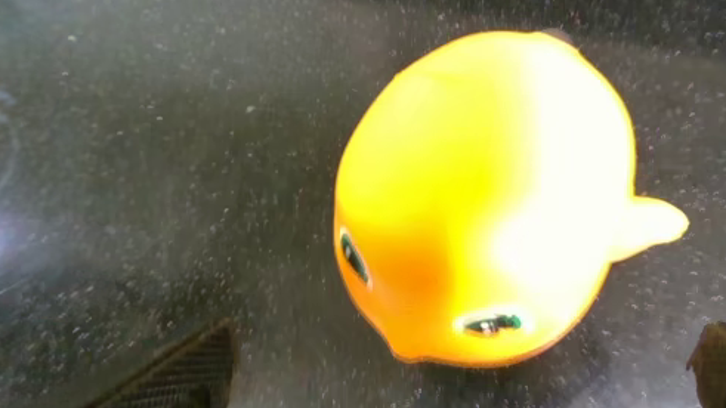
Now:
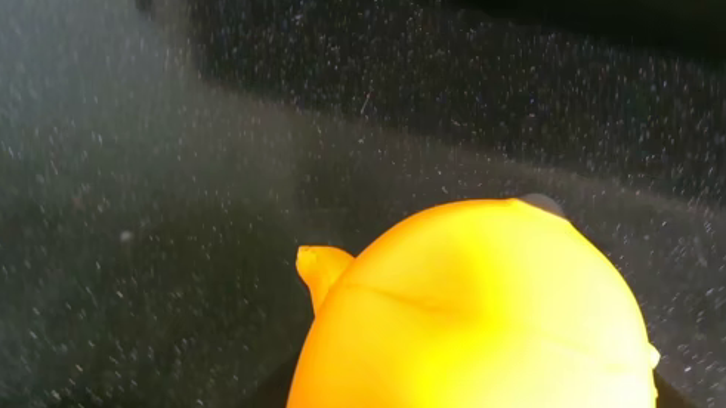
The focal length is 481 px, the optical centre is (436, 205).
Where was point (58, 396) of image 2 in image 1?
[214, 230]
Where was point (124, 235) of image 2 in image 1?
[249, 108]
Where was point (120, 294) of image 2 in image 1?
[250, 155]
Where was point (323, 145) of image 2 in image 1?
[406, 23]
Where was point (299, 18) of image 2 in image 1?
out of view
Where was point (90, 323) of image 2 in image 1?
[231, 176]
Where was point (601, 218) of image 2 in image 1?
[673, 77]
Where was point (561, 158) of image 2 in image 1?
[635, 21]
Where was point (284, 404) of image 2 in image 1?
on the gripper
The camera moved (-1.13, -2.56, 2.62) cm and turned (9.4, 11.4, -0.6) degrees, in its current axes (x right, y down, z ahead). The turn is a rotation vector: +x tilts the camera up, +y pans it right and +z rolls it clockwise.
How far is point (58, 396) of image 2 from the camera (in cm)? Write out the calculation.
Match in image 1: (214, 230)
Lens distortion: small
Without the rotation = (214, 230) rotated by (-9.4, -11.4, 0.6) degrees = (76, 316)
Disparity in y = 316 - 396 = -80 px
Pixels from centre = 316 - 205 = 111 px
Depth = (focal length · move down - pixels from centre · move ahead) / disparity = (481 · (-2.56) - 111 · 2.62) / (-80) = (-1231.36 - 290.82) / (-80) = -1522.18 / (-80) = 19.0 cm
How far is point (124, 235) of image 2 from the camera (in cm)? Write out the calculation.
Match in image 1: (249, 108)
Lens distortion: small
Without the rotation = (249, 108) rotated by (-9.4, -11.4, 0.6) degrees = (134, 180)
Disparity in y = 180 - 235 = -55 px
Pixels from centre = 180 - 205 = -25 px
Depth = (focal length · move down - pixels from centre · move ahead) / disparity = (481 · (-2.56) - (-25) · 2.62) / (-55) = (-1231.36 - (-65.5)) / (-55) = -1165.86 / (-55) = 21.2 cm
